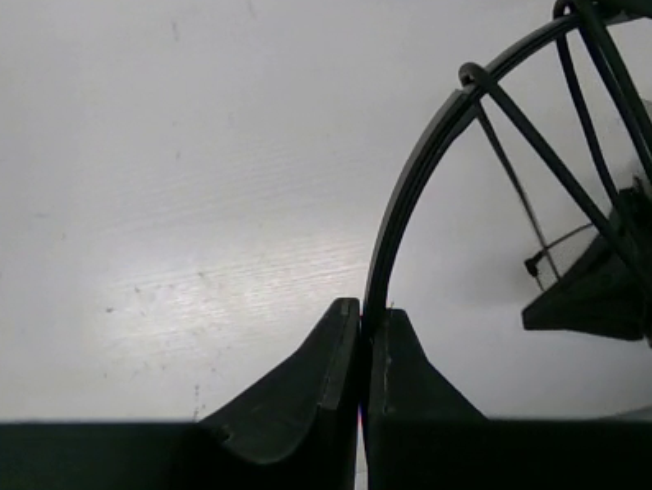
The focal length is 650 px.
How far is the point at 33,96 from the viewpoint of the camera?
543 millimetres

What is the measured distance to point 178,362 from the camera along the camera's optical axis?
51.0 centimetres

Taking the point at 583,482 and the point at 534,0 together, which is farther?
the point at 534,0

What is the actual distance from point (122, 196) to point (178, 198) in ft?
0.145

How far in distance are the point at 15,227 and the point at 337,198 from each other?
254mm

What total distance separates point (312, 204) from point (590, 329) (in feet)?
0.748

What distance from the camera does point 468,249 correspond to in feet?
1.636

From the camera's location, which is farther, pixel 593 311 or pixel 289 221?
pixel 289 221

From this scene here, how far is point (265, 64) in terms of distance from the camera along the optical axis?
20.81 inches

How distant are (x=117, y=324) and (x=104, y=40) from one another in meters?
0.230

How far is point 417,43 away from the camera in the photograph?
20.44 inches

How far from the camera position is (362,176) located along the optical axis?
0.512 m

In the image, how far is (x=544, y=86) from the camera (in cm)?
50.6

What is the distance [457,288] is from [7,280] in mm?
351

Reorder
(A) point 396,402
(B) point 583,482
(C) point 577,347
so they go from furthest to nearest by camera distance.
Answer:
1. (C) point 577,347
2. (A) point 396,402
3. (B) point 583,482

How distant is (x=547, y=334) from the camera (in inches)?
19.14

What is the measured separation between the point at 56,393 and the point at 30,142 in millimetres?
199

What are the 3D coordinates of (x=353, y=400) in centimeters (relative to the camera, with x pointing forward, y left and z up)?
(11.0, -0.5, -2.6)

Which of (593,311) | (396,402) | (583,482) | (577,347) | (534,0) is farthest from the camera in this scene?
(534,0)

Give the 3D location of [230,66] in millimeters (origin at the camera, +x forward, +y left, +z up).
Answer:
(531, 75, 144)

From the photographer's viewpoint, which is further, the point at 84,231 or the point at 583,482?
the point at 84,231

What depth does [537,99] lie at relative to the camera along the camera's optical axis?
19.91 inches

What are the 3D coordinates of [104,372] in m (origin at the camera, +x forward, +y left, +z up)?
(0.514, 0.168, -0.098)
